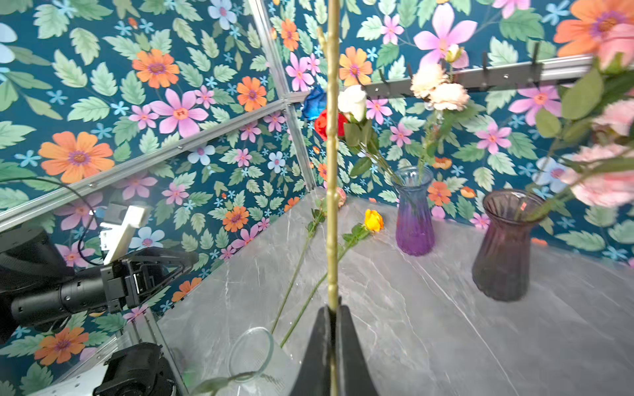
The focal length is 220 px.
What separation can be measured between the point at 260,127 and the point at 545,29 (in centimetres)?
83.2

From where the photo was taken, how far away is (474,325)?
0.458 meters

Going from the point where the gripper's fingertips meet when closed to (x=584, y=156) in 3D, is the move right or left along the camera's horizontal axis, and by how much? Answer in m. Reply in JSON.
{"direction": "right", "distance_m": 0.340}

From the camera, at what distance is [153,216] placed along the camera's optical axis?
0.680 m

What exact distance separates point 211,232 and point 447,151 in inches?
32.76

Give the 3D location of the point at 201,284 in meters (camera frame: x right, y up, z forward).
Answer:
(-0.430, -0.290, 0.735)

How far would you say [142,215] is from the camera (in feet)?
1.164

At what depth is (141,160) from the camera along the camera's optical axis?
2.023 feet

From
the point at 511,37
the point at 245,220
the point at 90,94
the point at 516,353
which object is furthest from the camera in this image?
the point at 245,220

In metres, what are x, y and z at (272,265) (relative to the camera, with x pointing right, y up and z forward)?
(-0.190, -0.228, 0.723)

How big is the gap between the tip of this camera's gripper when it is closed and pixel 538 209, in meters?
0.454

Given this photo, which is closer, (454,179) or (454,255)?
(454,255)

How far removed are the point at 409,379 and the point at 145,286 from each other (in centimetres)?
46.7

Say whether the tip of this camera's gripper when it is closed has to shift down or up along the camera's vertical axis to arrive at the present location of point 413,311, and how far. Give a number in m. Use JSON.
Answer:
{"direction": "down", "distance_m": 0.207}

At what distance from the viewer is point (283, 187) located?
40.54 inches

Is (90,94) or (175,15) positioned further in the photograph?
(175,15)

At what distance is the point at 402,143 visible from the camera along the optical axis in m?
0.711

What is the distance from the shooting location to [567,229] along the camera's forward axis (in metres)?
0.540

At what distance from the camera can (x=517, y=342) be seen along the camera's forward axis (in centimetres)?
41.9

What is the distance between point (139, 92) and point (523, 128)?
970 mm

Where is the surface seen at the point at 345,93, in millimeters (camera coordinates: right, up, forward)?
(24, 160, 391)

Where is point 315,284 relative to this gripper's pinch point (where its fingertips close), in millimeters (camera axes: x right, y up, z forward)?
(-45, -196, 534)

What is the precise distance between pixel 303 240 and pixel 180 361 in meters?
0.429

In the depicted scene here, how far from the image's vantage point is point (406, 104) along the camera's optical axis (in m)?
0.640

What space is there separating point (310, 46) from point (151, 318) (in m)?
0.933

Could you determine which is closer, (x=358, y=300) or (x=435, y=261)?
(x=358, y=300)

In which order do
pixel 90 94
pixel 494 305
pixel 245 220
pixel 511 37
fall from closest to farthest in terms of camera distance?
pixel 511 37 < pixel 494 305 < pixel 90 94 < pixel 245 220
